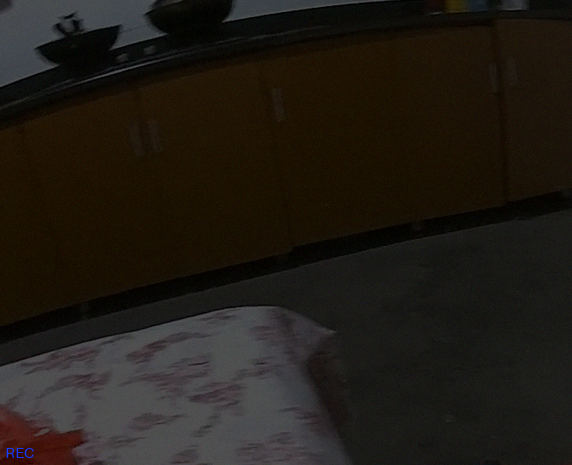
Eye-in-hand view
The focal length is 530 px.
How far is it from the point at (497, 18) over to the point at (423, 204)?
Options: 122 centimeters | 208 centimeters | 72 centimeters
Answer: 72 centimeters
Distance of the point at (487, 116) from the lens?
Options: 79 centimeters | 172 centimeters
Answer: 172 centimeters
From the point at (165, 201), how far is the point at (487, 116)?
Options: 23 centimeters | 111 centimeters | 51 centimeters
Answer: 111 centimeters
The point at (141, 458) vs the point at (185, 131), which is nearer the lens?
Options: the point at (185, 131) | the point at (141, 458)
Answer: the point at (141, 458)
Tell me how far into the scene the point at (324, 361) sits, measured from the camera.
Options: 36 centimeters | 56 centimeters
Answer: 56 centimeters
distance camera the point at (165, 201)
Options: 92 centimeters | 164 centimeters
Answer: 164 centimeters
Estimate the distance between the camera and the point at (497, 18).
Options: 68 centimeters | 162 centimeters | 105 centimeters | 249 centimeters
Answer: 162 centimeters
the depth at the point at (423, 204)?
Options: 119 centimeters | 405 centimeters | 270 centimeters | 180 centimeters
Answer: 180 centimeters
